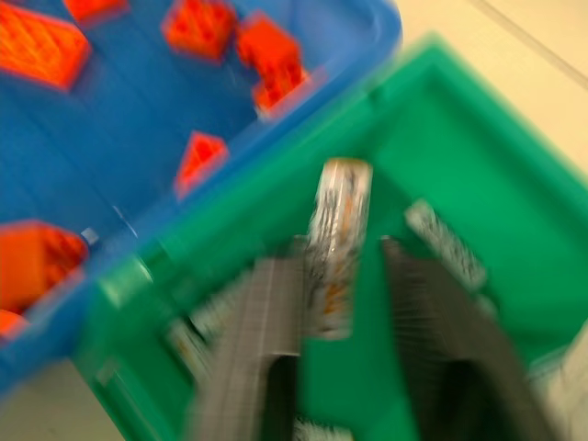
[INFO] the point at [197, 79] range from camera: 21.9 cm
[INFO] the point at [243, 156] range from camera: 13.1 cm
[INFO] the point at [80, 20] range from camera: 22.2 cm
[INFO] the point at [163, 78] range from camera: 21.9 cm
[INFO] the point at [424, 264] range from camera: 7.7 cm
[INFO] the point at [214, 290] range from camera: 15.5 cm
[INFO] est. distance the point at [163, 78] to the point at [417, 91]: 15.5 cm
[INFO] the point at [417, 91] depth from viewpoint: 13.3 cm
